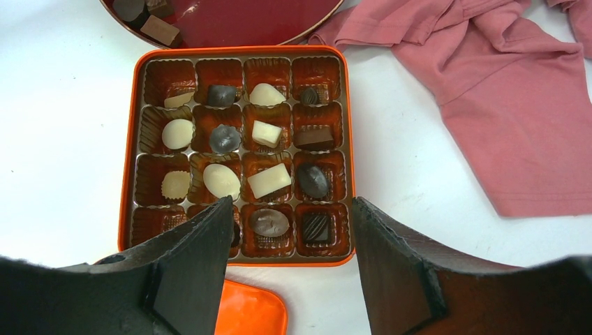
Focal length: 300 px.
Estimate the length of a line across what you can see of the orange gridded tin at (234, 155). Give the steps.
Physical size ≈ 18.3 cm
Opposite edges: (126, 155), (352, 155)
Size in pixels = 352 - 126 = 226 px
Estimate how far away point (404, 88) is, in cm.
31.3
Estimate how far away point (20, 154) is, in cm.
29.9
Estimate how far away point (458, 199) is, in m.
0.290
